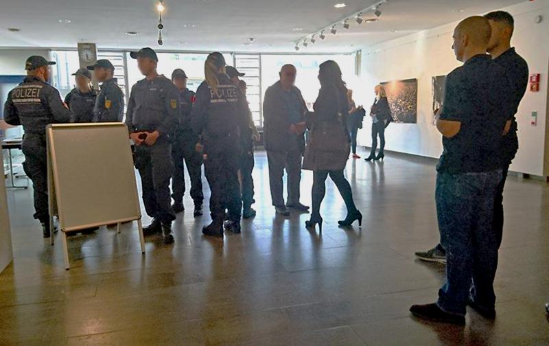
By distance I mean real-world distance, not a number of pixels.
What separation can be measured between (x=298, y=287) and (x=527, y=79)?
1.90 metres

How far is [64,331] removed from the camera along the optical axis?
94.7 inches

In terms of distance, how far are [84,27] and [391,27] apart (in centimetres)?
655

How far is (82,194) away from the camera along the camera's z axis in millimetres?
3465

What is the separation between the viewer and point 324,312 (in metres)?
2.57

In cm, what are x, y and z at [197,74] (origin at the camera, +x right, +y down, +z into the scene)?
(-237, -305, 1351)

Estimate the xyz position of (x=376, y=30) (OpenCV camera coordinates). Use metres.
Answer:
(2.30, -3.22, 9.87)

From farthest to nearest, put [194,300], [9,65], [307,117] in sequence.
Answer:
[9,65], [307,117], [194,300]

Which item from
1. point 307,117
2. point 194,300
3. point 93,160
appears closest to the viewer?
point 194,300

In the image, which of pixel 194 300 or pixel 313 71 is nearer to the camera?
pixel 194 300

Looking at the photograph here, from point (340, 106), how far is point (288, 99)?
82 cm

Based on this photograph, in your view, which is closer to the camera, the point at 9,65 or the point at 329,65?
the point at 329,65

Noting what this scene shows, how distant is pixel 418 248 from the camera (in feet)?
12.1

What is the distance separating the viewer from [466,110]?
219 centimetres

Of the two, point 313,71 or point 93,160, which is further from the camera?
point 313,71

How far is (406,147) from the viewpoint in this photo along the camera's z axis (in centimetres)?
1068

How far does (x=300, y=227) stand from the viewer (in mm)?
4359

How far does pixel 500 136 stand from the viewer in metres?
2.28

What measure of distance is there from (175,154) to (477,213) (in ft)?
11.2

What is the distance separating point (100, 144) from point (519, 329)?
3.18 metres

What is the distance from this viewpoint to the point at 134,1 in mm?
6945

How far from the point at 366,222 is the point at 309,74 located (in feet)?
34.3

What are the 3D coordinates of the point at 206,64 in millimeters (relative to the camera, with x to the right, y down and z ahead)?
(-616, -975, 3938)
